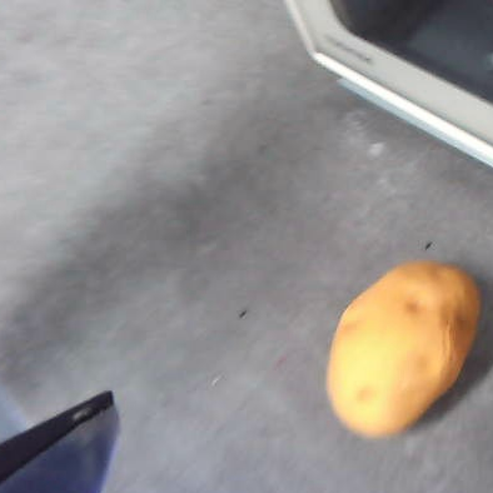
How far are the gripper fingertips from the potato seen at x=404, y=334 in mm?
135 mm
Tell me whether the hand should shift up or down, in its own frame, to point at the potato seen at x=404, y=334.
down
